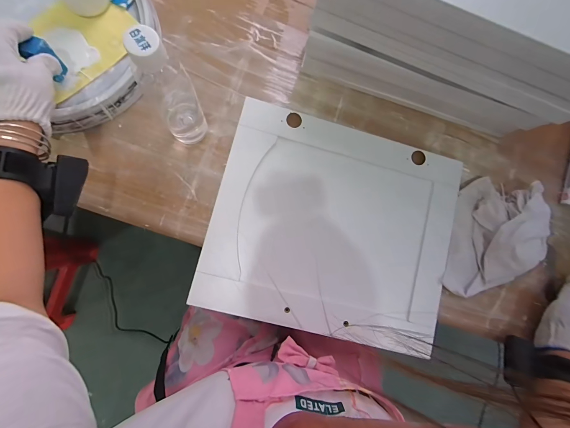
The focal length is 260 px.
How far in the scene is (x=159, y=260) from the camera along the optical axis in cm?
108.3

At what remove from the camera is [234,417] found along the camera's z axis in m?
0.236

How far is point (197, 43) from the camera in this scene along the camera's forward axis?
434 mm

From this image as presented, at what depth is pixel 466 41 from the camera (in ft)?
1.009

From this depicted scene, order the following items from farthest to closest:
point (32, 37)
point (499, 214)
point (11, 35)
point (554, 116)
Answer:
point (499, 214) > point (554, 116) > point (32, 37) > point (11, 35)

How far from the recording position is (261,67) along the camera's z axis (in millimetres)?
451

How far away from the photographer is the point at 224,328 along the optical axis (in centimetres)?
45.3

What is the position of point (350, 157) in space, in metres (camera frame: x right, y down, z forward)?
(0.108, -0.094, 0.432)

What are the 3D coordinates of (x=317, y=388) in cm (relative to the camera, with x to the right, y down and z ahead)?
(3.5, 19.0, 28.3)

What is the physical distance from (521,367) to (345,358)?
26.5 cm

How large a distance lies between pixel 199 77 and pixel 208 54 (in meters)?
0.044

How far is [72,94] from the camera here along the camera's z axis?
1.251 feet

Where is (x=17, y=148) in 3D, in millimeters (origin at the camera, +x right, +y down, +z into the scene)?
(-279, -68, 271)

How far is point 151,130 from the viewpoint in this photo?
41.1cm

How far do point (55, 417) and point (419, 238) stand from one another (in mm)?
475

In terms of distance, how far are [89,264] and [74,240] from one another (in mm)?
116

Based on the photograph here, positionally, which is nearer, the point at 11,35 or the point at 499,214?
the point at 11,35

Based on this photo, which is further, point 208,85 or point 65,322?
point 65,322

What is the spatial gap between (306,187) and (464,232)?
29.0cm

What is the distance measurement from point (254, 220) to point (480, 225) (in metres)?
0.387

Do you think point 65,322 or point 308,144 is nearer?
point 308,144

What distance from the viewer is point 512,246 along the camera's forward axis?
1.325 feet

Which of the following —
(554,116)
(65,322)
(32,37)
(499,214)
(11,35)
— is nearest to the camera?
(11,35)
